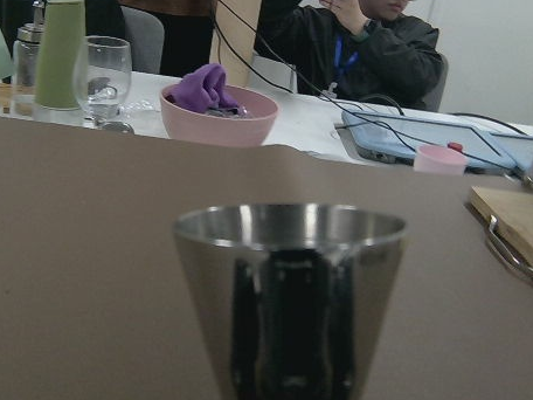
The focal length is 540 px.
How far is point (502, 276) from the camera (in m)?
0.430
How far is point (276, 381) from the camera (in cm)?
13.8
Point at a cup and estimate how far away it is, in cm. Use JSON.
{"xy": [290, 281], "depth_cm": 13.2}
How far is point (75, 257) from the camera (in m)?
0.399
